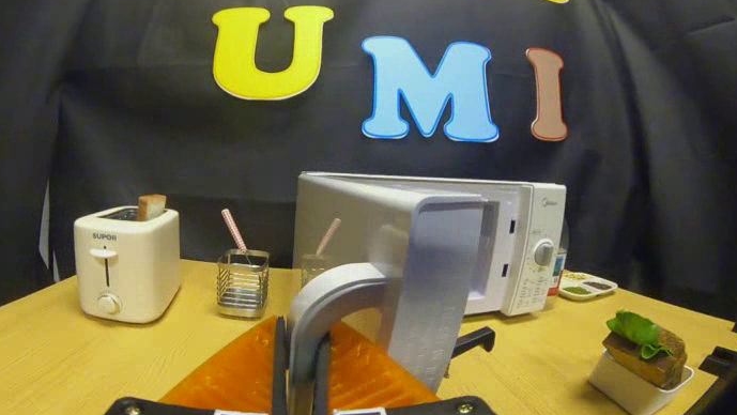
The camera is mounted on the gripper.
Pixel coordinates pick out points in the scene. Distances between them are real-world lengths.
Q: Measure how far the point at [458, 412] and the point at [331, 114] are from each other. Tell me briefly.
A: roughly 77.7 cm
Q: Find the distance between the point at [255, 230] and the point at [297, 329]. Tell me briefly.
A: About 70.5 cm apart.
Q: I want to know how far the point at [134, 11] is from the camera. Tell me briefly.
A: Approximately 68.1 cm.
